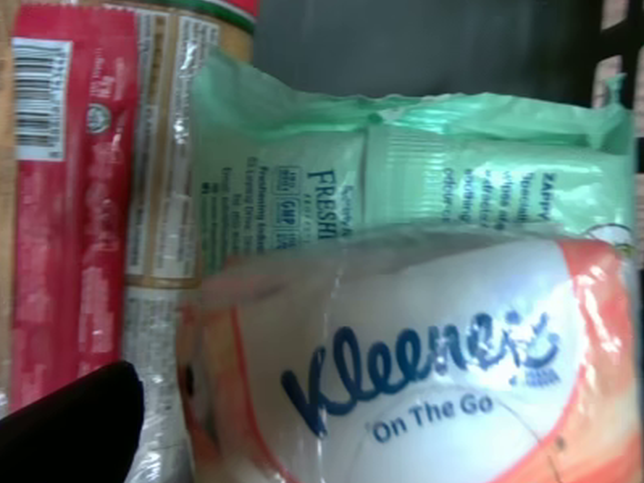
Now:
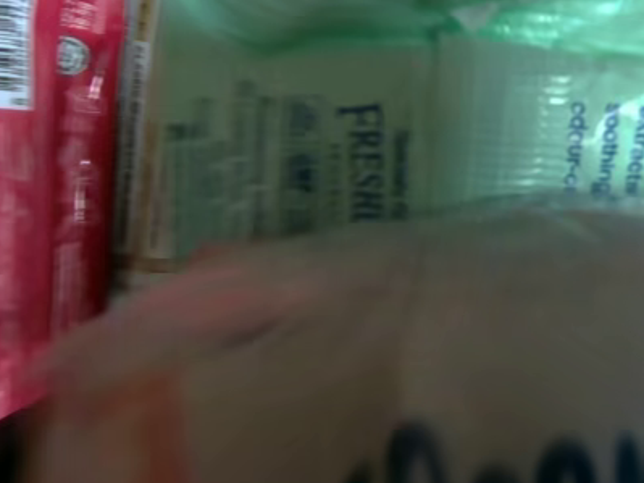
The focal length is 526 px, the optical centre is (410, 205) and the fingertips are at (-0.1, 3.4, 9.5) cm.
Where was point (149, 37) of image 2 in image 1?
[157, 102]
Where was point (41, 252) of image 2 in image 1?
[70, 274]
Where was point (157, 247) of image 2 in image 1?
[162, 268]
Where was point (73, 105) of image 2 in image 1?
[98, 157]
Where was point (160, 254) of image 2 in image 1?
[164, 274]
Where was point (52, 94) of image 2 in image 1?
[81, 148]
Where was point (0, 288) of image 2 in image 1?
[36, 304]
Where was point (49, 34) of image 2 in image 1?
[79, 102]
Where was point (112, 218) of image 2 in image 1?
[126, 246]
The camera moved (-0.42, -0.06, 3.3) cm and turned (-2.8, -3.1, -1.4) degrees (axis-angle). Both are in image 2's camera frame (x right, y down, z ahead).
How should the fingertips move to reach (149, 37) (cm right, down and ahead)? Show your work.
Match in image 1: (157, 102)
Lens distortion: small
Without the rotation = (157, 102) rotated by (2.8, 3.1, 1.4) degrees = (191, 72)
Disparity in x = 191 − 149 = 42 px
Pixels from centre = 191 − 410 = -219 px
Depth = (focal length × move right − pixels from centre × move ahead) / disparity = (526 × (-0.42) − (-219) × 3.3) / 42 = (-220.92 − (-722.7)) / 42 = 501.78 / 42 = 11.9 cm
Right of the camera = (x − centre x) × depth / focal length = (149 − 410) × 11.9 / 526 = -5.9 cm
Down from the camera = (y − centre y) × depth / focal length = (37 − 205) × 11.9 / 526 = -3.8 cm
Offset = (right, down, depth) − fingertips = (-5.9, -3.8, 11.9) − (-0.1, 3.4, 9.5) = (-5.8, -7.2, 2.4) cm
Between the fingers? no
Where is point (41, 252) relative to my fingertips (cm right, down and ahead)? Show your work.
Match in image 1: (70, 274)
Lens distortion: small
Without the rotation = (70, 274) rotated by (2.8, 3.1, 1.4) degrees = (109, 239)
Disparity in x = 109 − 41 = 68 px
Pixels from centre = 109 − 410 = -301 px
Depth = (focal length × move right − pixels from centre × move ahead) / disparity = (526 × (-0.42) − (-301) × 3.3) / 68 = (-220.92 − (-993.3)) / 68 = 772.38 / 68 = 11.4 cm
Right of the camera = (x − centre x) × depth / focal length = (41 − 410) × 11.4 / 526 = -8.0 cm
Down from the camera = (y − centre y) × depth / focal length = (252 − 205) × 11.4 / 526 = 1.0 cm
Offset = (right, down, depth) − fingertips = (-8.0, 1.0, 11.4) − (-0.1, 3.4, 9.5) = (-7.9, -2.4, 1.9) cm
Between the fingers? no
